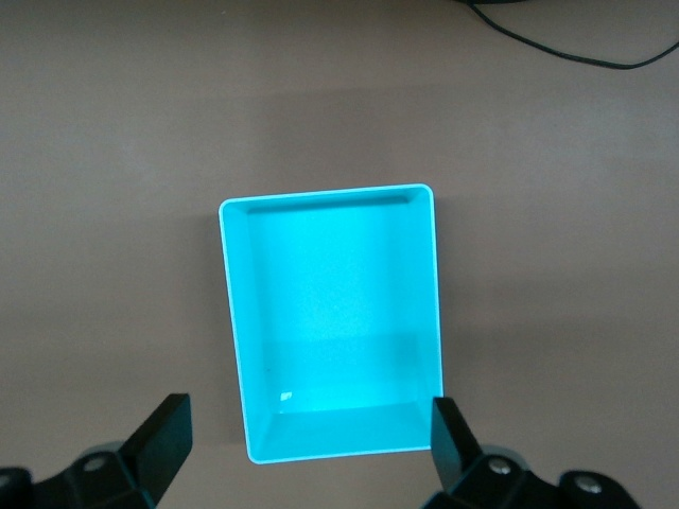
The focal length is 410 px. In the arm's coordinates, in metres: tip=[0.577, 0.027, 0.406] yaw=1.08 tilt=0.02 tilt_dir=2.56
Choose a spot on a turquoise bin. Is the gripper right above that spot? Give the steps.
Turquoise bin: at (333, 286)
Where the gripper would land: (331, 271)
Error right in the image ≈ 0.003 m
Error up in the image ≈ -0.021 m
Image right, in the arm's axes = (cos(yaw), sin(yaw)) = (cos(1.08), sin(1.08)) = (0.471, 0.882)
Image up, in the arm's axes = (-sin(yaw), cos(yaw)) = (-0.882, 0.471)
Move = error right * image right + error up * image up = 0.003 * (0.471, 0.882) + (-0.021) * (-0.882, 0.471) = (0.020, -0.007) m
Goal = tip + move = (0.577, 0.027) + (0.020, -0.007) = (0.597, 0.020) m
Length of the move = sqrt(0.020^2 + (-0.007)^2) = 0.021 m
Lined up (within 0.02 m)? 0.021 >= 0.02, so no
